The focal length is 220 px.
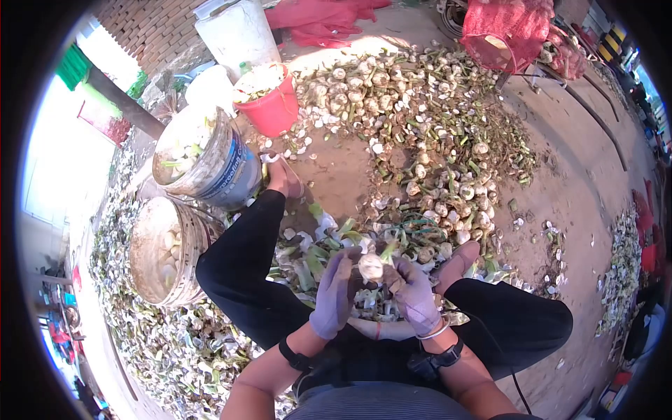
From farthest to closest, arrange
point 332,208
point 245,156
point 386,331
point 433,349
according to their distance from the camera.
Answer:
1. point 332,208
2. point 245,156
3. point 386,331
4. point 433,349

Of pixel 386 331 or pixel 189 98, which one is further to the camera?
pixel 189 98

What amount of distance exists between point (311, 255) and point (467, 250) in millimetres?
536

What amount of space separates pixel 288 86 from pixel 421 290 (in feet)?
2.59

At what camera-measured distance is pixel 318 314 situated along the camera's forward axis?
0.32m

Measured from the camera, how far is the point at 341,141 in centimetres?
83.6

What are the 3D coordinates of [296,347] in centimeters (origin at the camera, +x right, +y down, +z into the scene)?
(-9.1, 22.1, 30.4)

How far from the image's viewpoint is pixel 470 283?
0.56 metres

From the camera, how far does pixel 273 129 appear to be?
0.83 meters

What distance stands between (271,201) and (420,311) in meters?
0.54

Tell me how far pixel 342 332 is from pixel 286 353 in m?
0.19

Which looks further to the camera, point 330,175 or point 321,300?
point 330,175

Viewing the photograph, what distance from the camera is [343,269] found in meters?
0.33

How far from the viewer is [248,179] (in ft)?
2.35

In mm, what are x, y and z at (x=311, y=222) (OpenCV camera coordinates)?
(-142, 25, 760)

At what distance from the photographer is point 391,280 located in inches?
12.48

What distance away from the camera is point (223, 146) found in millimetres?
508

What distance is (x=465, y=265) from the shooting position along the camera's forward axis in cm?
64.1

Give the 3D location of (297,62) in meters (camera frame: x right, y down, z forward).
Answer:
(-0.327, -0.922, 1.031)

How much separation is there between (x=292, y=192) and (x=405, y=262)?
0.53m

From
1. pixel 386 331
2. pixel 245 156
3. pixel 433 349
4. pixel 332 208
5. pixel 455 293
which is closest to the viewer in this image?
pixel 433 349

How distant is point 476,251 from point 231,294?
0.78m
